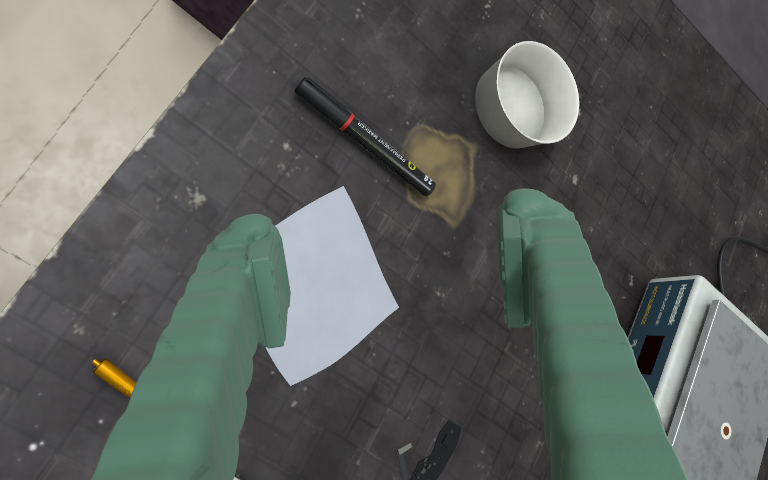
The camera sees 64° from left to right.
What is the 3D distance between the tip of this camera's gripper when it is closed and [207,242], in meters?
0.236

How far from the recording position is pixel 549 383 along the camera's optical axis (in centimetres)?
12.5

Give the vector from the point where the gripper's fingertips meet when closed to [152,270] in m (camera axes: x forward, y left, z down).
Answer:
(0.180, 0.158, 0.014)

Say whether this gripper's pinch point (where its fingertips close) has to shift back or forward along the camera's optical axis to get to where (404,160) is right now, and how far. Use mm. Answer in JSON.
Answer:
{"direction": "forward", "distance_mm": 263}

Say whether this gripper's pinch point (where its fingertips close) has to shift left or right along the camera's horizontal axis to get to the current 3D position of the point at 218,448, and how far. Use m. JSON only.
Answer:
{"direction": "left", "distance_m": 0.037}

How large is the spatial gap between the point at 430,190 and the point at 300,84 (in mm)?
134

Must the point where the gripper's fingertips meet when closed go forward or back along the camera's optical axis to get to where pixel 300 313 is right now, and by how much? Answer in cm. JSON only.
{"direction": "forward", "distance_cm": 22.2}

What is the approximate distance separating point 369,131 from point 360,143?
0.012 m

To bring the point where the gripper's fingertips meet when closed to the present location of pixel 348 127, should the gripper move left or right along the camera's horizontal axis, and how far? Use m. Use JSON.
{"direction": "left", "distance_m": 0.030}

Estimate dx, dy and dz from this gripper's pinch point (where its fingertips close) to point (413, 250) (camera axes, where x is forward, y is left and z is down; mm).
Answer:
(273, -22, 2)

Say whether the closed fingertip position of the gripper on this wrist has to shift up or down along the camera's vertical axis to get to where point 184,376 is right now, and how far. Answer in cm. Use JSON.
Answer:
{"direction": "down", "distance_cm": 2.3}

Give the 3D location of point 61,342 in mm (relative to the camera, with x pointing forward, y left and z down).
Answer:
(384, 201, 64)

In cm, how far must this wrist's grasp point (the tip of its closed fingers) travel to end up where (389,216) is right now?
26.8

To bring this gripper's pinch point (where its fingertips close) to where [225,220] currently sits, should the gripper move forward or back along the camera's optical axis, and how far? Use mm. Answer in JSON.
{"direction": "forward", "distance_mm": 206}

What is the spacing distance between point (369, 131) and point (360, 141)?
0.035ft

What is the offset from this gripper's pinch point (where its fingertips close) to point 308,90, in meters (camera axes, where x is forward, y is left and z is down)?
(0.233, 0.060, -0.120)

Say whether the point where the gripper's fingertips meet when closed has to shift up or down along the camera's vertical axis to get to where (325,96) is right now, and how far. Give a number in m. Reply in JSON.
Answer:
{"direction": "up", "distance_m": 0.116}

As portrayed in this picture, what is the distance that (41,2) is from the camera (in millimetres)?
1122

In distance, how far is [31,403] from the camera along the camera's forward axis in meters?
0.372

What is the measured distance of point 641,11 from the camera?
677 millimetres
